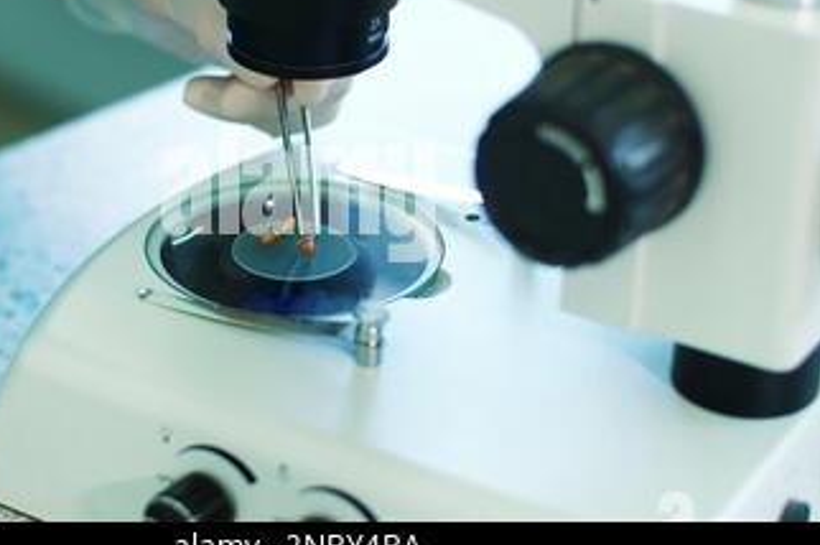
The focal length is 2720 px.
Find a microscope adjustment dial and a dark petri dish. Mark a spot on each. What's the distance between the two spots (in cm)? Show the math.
Microscope adjustment dial: at (592, 156), depth ≈ 67.7 cm
Dark petri dish: at (306, 291), depth ≈ 80.0 cm
Offset across the image ≈ 7.9 cm
Depth offset = 80.0 − 67.7 = 12.3 cm
Distance = √(offset across the image² + depth offset²) = √(7.9² + 12.3²) = 14.6 cm
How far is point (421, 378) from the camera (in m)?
0.76
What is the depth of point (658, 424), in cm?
74.4
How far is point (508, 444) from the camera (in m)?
0.74
